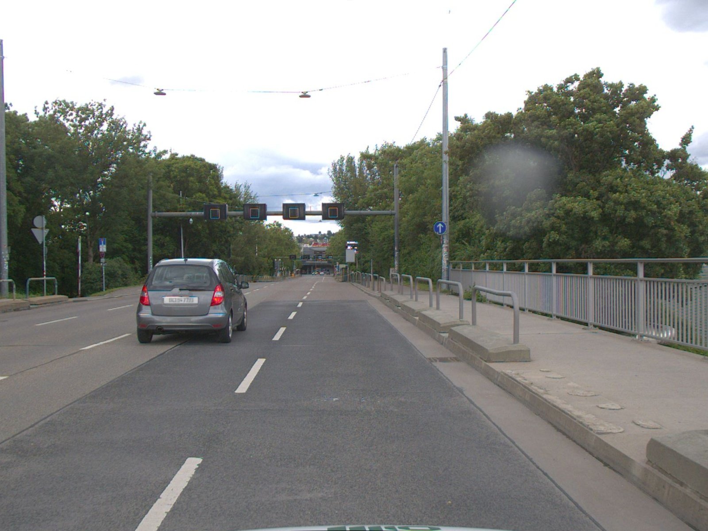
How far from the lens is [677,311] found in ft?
35.3

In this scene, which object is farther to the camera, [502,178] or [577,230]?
[502,178]

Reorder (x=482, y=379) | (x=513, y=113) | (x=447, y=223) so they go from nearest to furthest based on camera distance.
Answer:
(x=482, y=379)
(x=513, y=113)
(x=447, y=223)

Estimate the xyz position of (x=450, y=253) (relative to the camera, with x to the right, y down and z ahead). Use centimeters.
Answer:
(482, -56, 3587)

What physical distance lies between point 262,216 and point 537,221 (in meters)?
36.7

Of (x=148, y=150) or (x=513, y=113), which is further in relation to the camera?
(x=148, y=150)

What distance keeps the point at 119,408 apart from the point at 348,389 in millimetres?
2700

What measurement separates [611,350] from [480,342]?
1962 mm

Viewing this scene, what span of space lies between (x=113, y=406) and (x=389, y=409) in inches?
115

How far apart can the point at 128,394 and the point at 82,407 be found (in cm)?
87

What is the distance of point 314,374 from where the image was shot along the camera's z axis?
9770mm

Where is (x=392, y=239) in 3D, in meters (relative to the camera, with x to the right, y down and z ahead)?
(3.49, -2.23, 64.73)

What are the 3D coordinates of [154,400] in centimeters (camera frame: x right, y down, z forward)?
(-221, 143, 790)

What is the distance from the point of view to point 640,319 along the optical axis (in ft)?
39.3

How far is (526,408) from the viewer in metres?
7.46

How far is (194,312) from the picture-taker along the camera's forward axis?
1249 cm

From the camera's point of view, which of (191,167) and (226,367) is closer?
(226,367)

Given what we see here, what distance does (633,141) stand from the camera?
2308cm

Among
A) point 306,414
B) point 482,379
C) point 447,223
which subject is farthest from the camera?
point 447,223

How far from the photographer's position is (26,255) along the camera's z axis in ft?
207

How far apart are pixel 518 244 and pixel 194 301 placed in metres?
16.1

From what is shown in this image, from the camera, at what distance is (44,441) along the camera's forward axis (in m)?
6.06

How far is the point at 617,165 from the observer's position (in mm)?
27152
